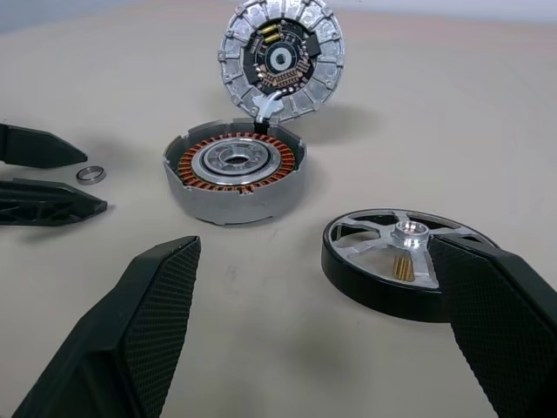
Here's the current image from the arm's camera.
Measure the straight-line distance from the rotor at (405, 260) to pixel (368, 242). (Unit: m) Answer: 0.020
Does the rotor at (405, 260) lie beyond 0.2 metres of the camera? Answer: Nope
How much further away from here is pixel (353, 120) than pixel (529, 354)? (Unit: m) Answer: 0.256
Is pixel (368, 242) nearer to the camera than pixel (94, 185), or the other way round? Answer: pixel (368, 242)
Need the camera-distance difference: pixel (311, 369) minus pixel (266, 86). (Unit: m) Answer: -0.114
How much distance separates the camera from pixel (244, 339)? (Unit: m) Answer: 0.150
